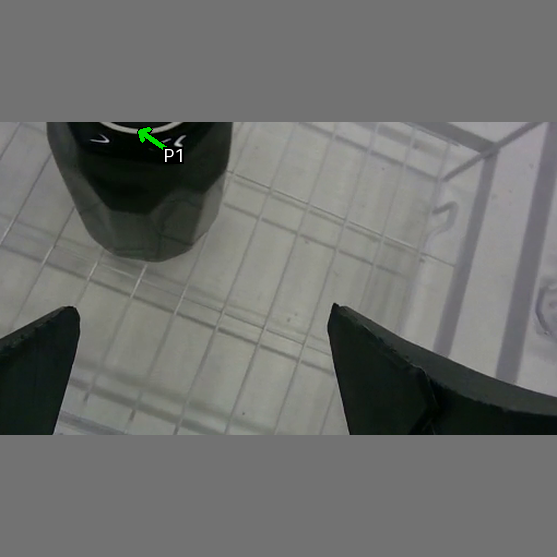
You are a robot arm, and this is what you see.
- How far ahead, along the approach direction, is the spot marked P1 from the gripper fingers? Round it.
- about 2 inches
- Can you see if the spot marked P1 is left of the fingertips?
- yes
